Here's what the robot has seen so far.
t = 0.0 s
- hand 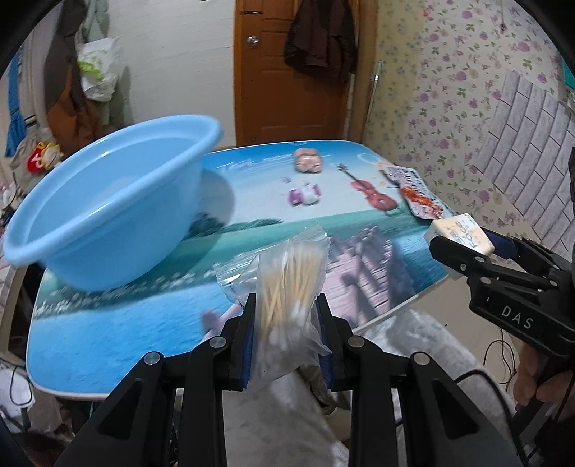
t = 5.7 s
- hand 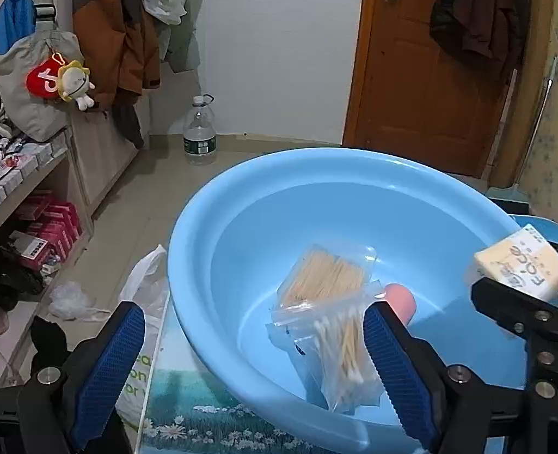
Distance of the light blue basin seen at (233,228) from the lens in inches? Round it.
9in
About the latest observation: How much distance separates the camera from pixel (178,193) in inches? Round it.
54in
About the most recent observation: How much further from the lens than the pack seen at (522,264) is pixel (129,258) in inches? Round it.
36in
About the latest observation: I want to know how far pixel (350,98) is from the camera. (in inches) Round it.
59in
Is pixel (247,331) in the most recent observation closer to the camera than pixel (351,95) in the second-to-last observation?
yes
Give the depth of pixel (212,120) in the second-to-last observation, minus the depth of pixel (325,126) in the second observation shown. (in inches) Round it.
-57in
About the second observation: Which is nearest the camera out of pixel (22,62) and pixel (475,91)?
pixel (22,62)
